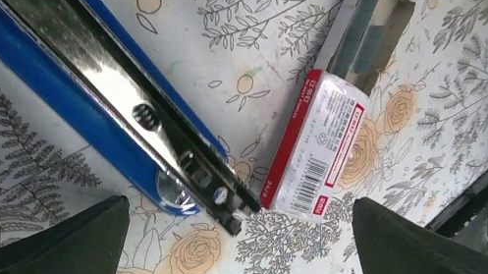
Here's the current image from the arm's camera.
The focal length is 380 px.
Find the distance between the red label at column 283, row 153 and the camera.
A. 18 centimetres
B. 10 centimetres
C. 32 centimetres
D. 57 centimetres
A

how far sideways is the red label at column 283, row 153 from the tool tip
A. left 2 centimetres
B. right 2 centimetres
B

